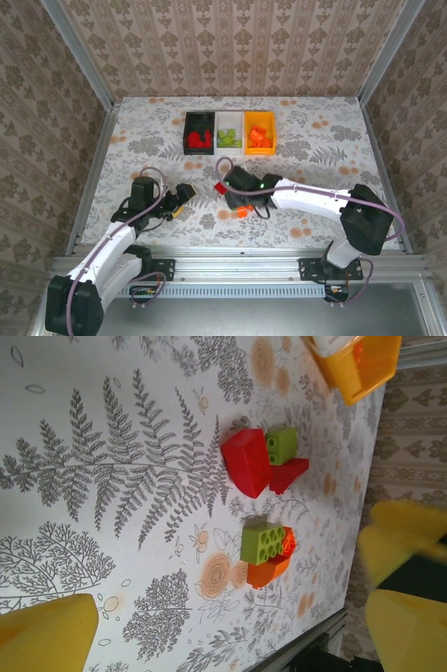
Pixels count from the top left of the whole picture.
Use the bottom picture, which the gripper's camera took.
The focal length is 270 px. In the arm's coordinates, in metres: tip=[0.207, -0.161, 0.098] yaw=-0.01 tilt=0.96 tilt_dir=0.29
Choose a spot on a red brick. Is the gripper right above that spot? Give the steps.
Red brick: pixel (246, 462)
Where the gripper would land: (97, 550)
Gap right in the picture ≈ 0.106 m
Gap up in the picture ≈ 0.041 m
Picture right, in the arm's axes = (cos(yaw), sin(yaw)) = (cos(-0.01), sin(-0.01)) = (1.000, -0.010)
Picture up, in the arm's axes = (-sin(yaw), cos(yaw)) = (0.010, 1.000)
Move = gap right · picture right + gap up · picture up = 0.106 · (1.000, -0.010) + 0.041 · (0.010, 1.000) = (0.106, 0.040) m
New position = tip + move = (0.207, -0.161) + (0.106, 0.040) = (0.313, -0.121) m
Length of the move = √(0.106² + 0.040²) = 0.113 m
Lined up (within 0.02 m)? 0.113 ≥ 0.02, so no
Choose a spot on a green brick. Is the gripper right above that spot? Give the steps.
Green brick: pixel (262, 541)
Where the gripper would land: (97, 550)
Gap right in the picture ≈ 0.144 m
Gap up in the picture ≈ -0.035 m, ignoring height (the point only appears above the landing spot because of the viewpoint)
Picture right, in the arm's axes = (cos(yaw), sin(yaw)) = (cos(-0.01), sin(-0.01)) = (1.000, -0.010)
Picture up, in the arm's axes = (-sin(yaw), cos(yaw)) = (0.010, 1.000)
Move = gap right · picture right + gap up · picture up = 0.144 · (1.000, -0.010) + (-0.035) · (0.010, 1.000) = (0.144, -0.036) m
New position = tip + move = (0.207, -0.161) + (0.144, -0.036) = (0.351, -0.197) m
Length of the move = √(0.144² + (-0.036)²) = 0.148 m
Lined up (within 0.02 m)? 0.148 ≥ 0.02, so no
